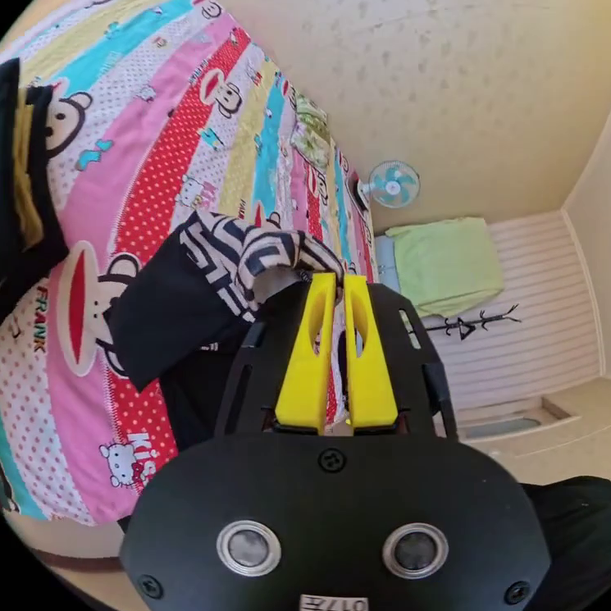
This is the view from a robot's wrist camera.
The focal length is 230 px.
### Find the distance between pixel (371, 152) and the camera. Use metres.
Around 1.270 m.

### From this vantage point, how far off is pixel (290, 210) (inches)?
Depth: 29.8 in.

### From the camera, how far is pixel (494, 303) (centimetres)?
185.0 cm or so.

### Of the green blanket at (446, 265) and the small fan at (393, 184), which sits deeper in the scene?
Probably the green blanket.

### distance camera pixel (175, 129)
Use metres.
I'd say 0.387 m.

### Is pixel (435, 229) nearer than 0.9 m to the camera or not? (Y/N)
N

